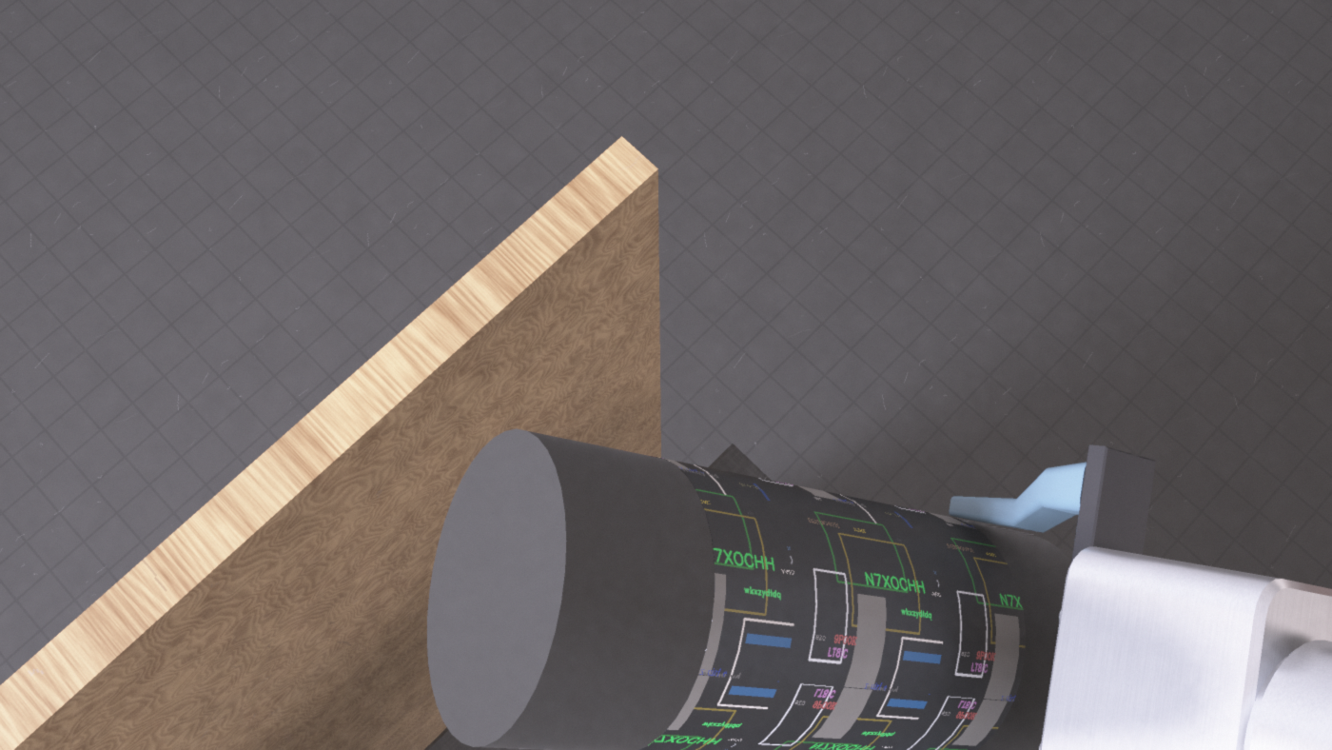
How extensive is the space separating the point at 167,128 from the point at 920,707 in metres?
1.739

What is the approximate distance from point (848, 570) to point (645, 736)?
2.63 inches

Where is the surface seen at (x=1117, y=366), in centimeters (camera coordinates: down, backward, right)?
(-1.2, -163.0, 66.0)

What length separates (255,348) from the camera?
1636 mm

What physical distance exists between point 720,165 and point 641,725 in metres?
1.523

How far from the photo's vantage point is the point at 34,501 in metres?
1.569

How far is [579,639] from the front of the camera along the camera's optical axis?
0.242 m

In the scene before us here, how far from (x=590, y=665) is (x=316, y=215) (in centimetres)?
157.4

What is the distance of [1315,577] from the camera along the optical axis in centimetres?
154.0

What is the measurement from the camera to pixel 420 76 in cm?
177.2

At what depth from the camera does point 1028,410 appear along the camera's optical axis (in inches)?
63.40

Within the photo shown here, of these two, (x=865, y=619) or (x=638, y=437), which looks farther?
(x=638, y=437)

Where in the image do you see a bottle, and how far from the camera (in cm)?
[727, 612], 26.3 cm

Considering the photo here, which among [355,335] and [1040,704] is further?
[355,335]

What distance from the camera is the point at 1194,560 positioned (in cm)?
154.7

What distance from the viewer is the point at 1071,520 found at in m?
1.563

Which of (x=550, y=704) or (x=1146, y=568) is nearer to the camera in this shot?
(x=550, y=704)

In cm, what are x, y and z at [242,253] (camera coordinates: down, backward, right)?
(-18.3, -168.1, -63.9)
